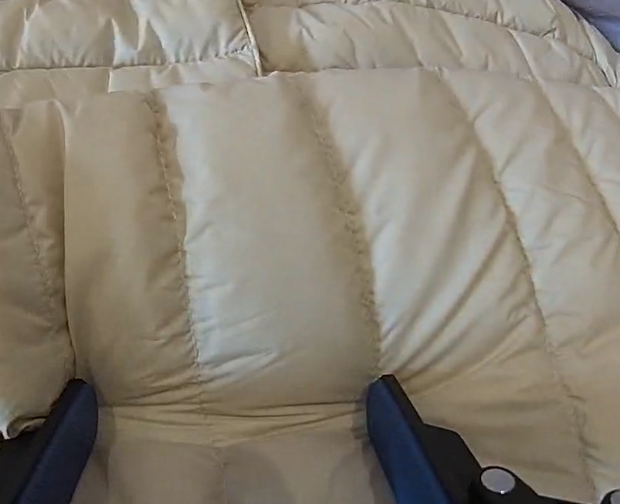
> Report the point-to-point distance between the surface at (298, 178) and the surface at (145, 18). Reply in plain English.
Straight-line distance, the surface at (298, 178) to the surface at (145, 18): 91 mm.
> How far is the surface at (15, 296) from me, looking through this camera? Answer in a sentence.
The camera is separated from the surface at (15, 296) by 90 mm.
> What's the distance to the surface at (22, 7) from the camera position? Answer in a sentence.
The depth at the surface at (22, 7) is 140 mm.
